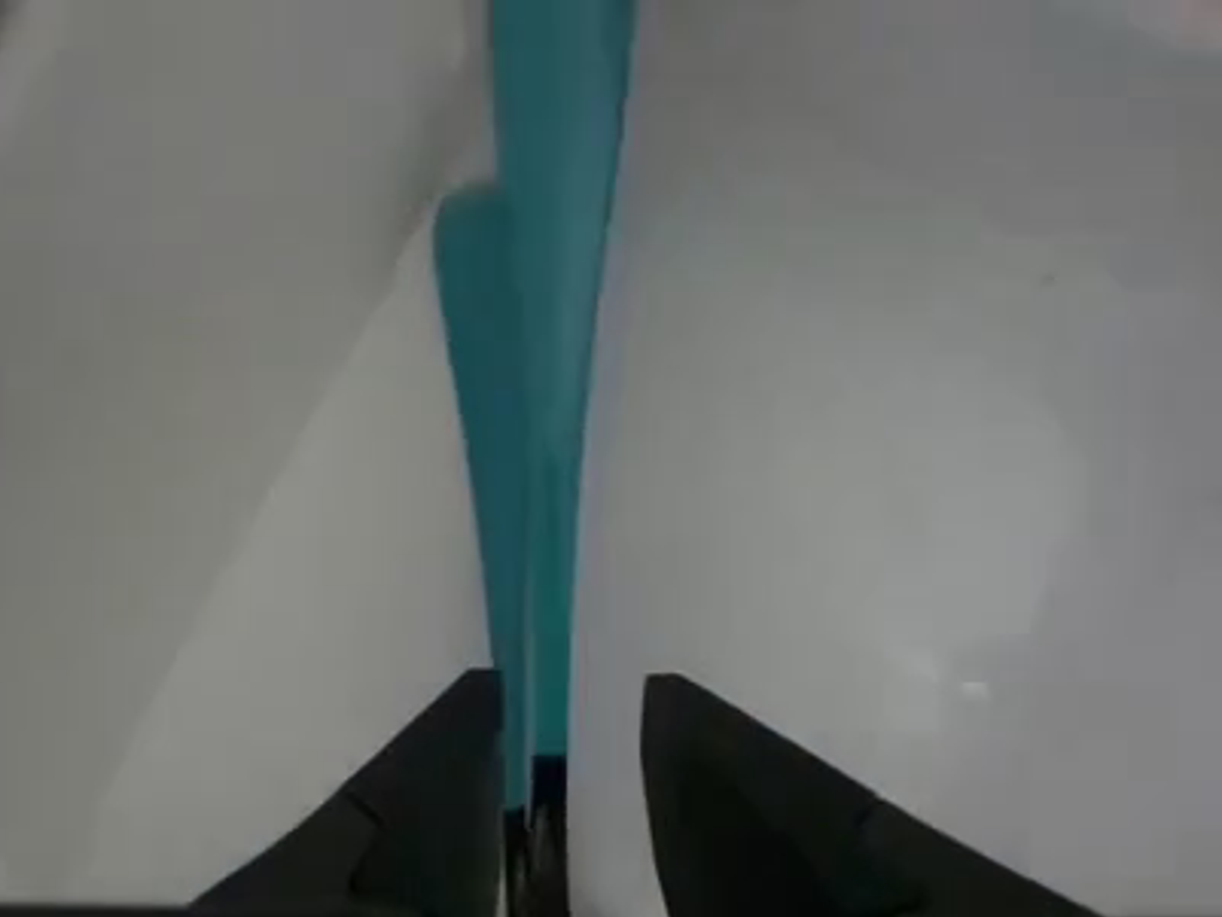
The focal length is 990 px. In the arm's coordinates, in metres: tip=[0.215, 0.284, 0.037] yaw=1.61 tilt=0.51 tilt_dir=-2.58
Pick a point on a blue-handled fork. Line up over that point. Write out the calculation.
Blue-handled fork: pixel (540, 364)
Going straight down, the gripper lands at: (645, 707)
Error right in the picture ≈ -0.010 m
Error up in the picture ≈ 0.048 m
Picture right, in the arm's axes = (cos(yaw), sin(yaw)) = (cos(1.61), sin(1.61)) = (-0.039, 0.999)
Picture up, in the arm's axes = (-sin(yaw), cos(yaw)) = (-0.999, -0.039)
Move = error right × picture right + error up × picture up = -0.010 × (-0.039, 0.999) + 0.048 × (-0.999, -0.039) = (-0.048, -0.012) m
New position = tip + move = (0.215, 0.284) + (-0.048, -0.012) = (0.167, 0.272) m
Distance to move = √((-0.048)² + (-0.012)²) = 0.049 m
Lined up already (within 0.02 m)? 0.049 ≥ 0.02, so no
